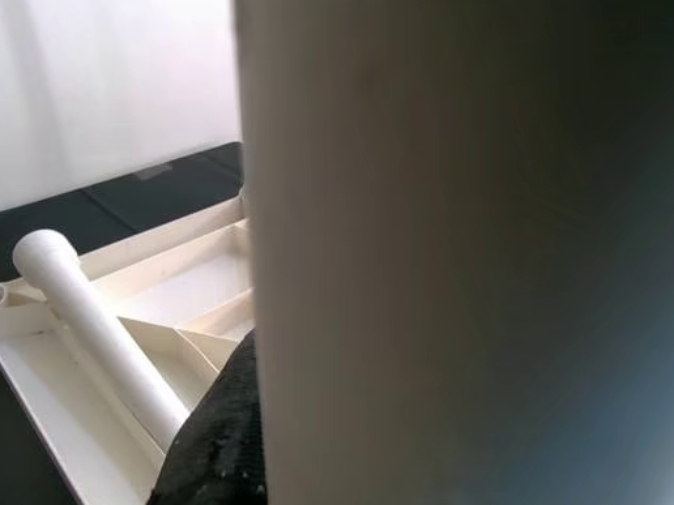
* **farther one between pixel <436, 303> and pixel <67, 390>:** pixel <67, 390>
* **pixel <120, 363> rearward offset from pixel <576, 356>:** 13.1 inches
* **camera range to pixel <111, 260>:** 20.3 inches
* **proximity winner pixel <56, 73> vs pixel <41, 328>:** pixel <41, 328>
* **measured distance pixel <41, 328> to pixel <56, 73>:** 15.2 inches
